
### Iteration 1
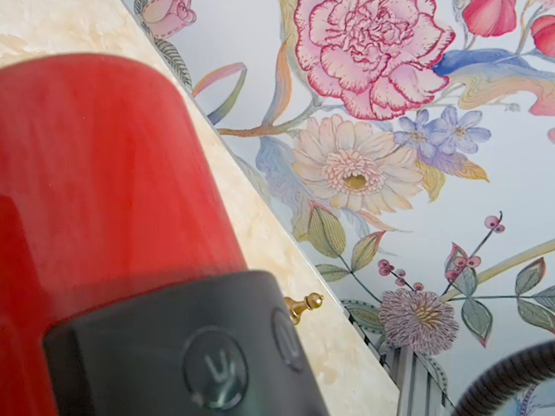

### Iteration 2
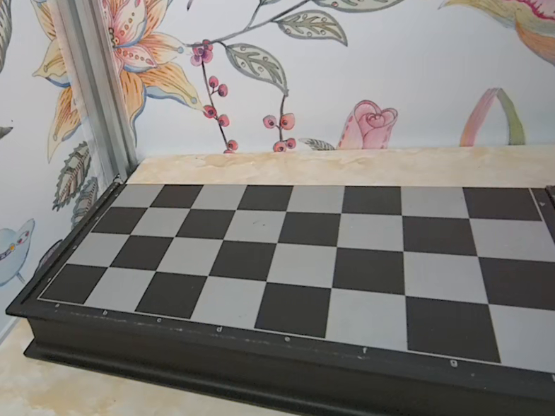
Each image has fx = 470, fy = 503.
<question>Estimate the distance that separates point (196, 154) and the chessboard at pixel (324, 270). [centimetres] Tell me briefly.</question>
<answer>Somewhere around 31 cm.</answer>
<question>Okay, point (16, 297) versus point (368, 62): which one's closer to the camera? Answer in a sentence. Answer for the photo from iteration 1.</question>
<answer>Point (16, 297) is in front.</answer>
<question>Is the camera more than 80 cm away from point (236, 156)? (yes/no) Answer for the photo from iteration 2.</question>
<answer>No</answer>
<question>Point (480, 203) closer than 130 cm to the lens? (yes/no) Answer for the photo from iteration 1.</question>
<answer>Yes</answer>
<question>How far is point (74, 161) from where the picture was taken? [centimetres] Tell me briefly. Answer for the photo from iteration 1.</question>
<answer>Close to 9 cm.</answer>
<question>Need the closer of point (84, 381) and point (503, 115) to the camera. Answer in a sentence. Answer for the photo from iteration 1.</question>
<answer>Point (84, 381) sits closer.</answer>
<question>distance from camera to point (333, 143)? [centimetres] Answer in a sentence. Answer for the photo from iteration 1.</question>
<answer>That's 58 cm.</answer>
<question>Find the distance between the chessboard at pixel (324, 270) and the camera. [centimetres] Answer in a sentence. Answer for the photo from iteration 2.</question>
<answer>It's roughly 29 cm from the lens.</answer>
